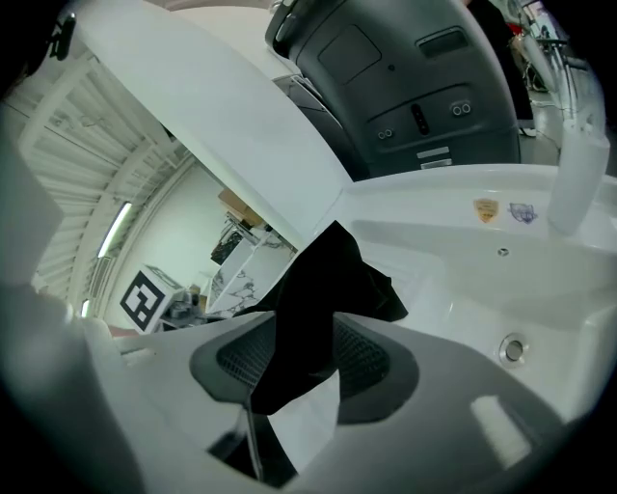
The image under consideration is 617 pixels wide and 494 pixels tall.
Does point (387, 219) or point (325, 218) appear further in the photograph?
point (325, 218)

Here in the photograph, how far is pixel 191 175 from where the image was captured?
2.905m

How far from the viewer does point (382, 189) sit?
28.9 cm

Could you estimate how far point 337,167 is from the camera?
393mm

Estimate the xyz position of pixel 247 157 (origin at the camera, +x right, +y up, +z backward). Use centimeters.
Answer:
(-12.4, 18.4, -27.4)

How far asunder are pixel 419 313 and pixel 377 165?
1.714 ft

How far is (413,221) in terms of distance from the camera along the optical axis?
0.213 meters

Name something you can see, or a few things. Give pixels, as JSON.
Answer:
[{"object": "drain", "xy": [514, 348]}]

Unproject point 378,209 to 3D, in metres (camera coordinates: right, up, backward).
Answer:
(0.151, 0.070, -0.280)

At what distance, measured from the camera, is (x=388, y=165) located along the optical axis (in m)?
0.452

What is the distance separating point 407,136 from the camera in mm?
325

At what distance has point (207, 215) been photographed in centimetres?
325.4

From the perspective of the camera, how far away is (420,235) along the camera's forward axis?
0.206 m

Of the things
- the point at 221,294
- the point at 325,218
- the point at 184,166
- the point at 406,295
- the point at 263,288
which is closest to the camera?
the point at 406,295

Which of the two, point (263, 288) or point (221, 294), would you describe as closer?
point (221, 294)

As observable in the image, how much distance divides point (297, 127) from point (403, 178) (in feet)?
0.924

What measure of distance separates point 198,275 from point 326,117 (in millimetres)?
4280

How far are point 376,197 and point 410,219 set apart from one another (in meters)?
0.101
